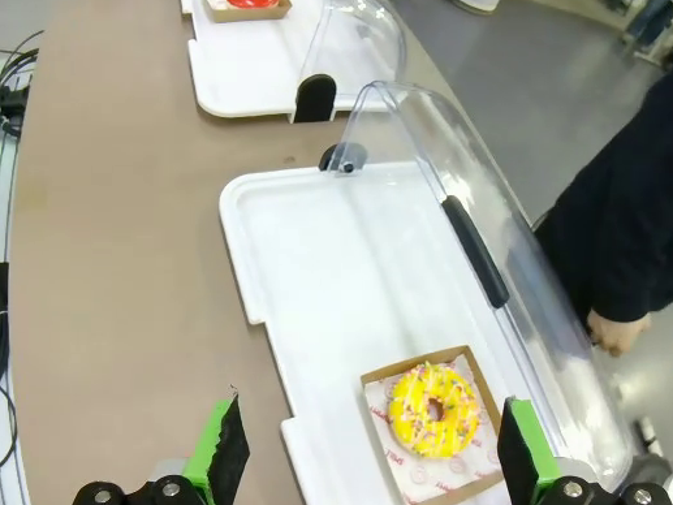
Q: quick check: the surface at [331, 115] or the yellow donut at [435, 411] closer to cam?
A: the yellow donut at [435, 411]
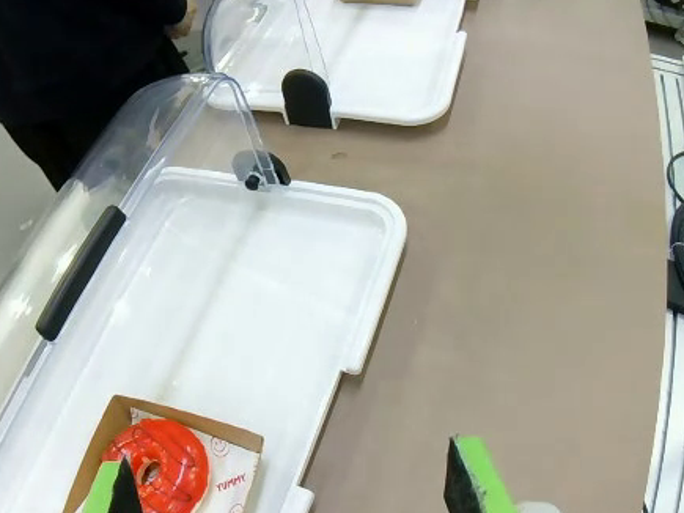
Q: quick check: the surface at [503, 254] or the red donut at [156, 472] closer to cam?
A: the red donut at [156, 472]
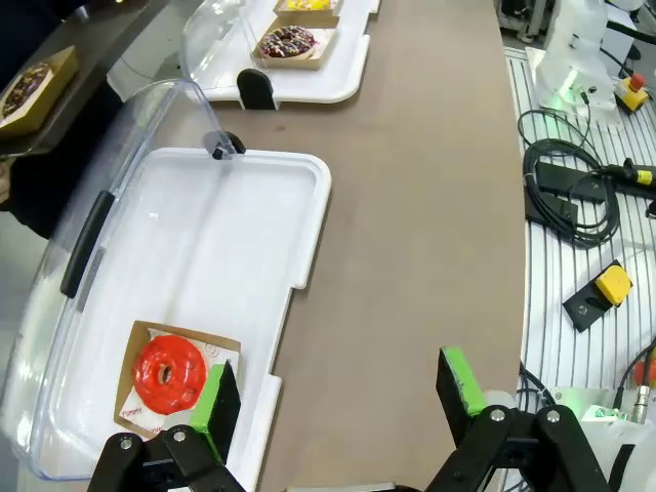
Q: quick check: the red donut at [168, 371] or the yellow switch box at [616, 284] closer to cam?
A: the red donut
